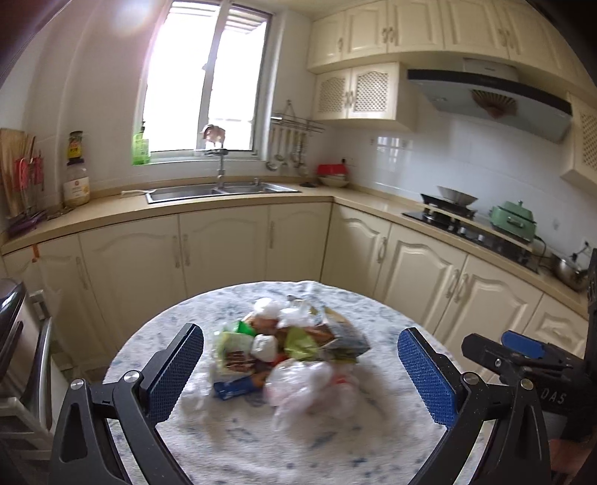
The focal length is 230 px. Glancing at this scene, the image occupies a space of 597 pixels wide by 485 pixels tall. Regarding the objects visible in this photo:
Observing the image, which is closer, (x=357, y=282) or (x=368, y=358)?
(x=368, y=358)

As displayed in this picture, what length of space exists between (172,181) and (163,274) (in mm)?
663

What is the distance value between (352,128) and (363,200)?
2.930ft

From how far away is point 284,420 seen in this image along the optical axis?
0.592 ft

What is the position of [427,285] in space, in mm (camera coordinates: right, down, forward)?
(557, 179, 896)

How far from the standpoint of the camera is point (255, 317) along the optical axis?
0.247 metres

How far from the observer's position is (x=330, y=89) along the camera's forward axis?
5.026 feet

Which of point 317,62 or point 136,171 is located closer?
point 136,171

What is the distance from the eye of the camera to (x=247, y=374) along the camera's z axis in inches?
8.24

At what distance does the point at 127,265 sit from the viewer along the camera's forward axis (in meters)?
0.782

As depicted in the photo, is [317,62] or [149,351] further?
[317,62]

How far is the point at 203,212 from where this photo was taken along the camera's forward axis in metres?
0.928

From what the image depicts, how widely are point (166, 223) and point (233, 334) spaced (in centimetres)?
80.6

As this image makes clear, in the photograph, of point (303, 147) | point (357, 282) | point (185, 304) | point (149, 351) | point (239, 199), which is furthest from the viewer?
point (303, 147)

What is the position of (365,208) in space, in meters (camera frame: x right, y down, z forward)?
(0.329, -0.173, 1.119)

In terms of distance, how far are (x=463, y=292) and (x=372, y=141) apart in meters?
1.347

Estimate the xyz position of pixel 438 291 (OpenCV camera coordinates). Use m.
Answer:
(0.593, 0.199, 0.853)

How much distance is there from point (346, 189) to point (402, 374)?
164.2cm

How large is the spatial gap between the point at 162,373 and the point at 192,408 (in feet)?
0.559

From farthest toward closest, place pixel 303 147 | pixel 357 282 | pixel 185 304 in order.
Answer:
pixel 303 147, pixel 357 282, pixel 185 304

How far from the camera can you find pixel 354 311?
14.95 inches

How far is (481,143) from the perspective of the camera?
100.3 centimetres

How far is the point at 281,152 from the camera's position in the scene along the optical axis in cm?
167.7
